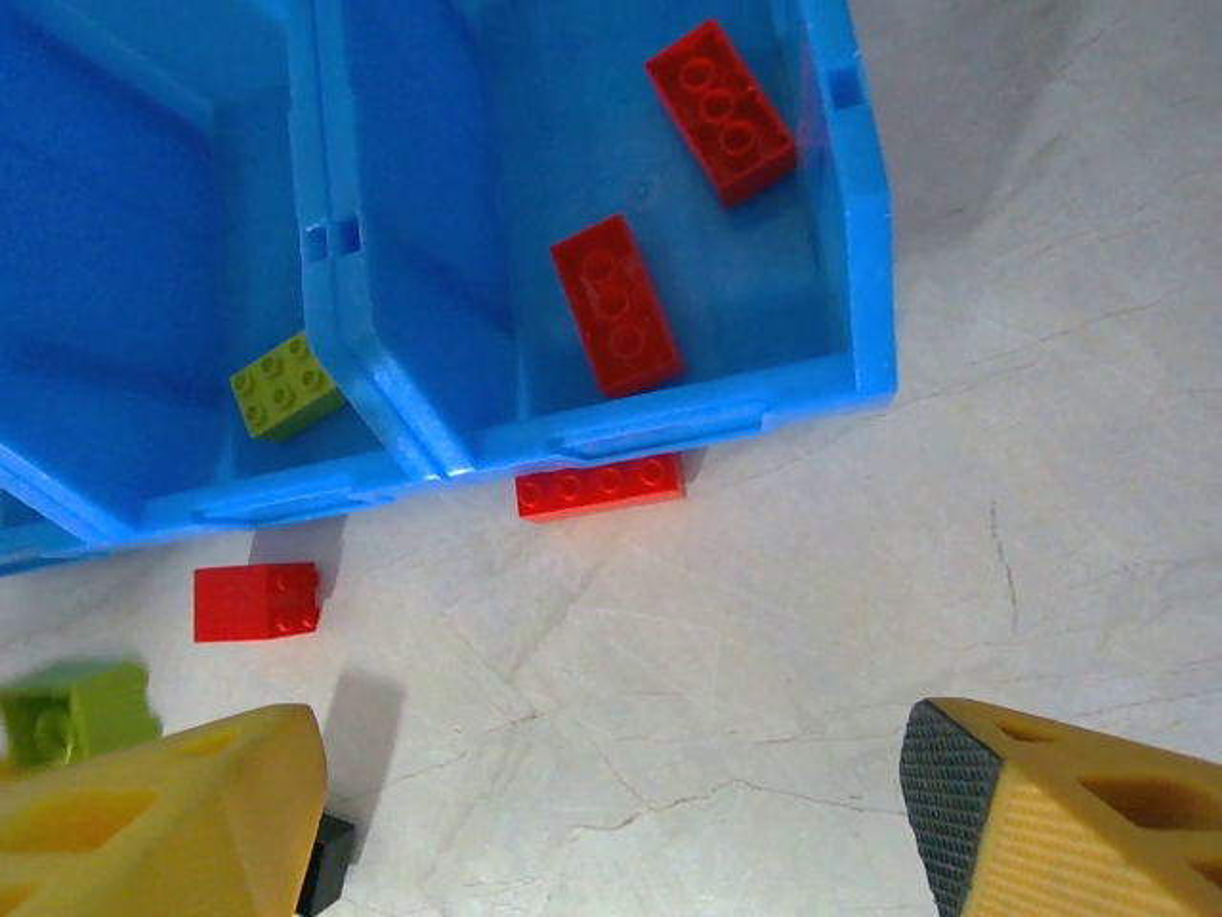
**narrower than 2cm, the red lego seen at (732, 128)? Yes or no?**
No.

**how long the red lego seen at (732, 128) in real life
A rough figure will do.**
7cm.

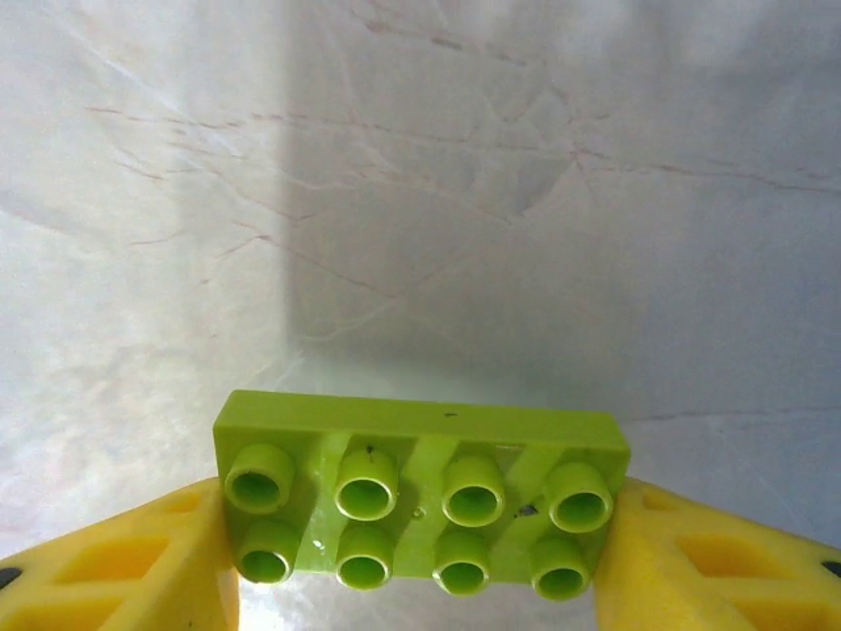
**how long the lime green lego in real life
A rough figure will do.**
6cm.

